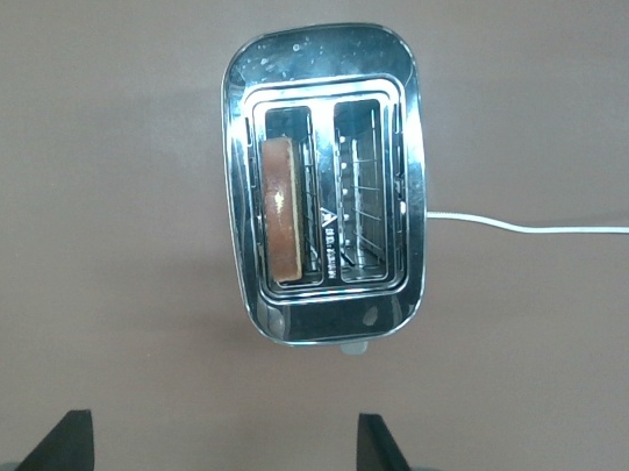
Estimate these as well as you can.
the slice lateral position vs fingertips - right by 0.026 meters
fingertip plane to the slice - 0.148 meters
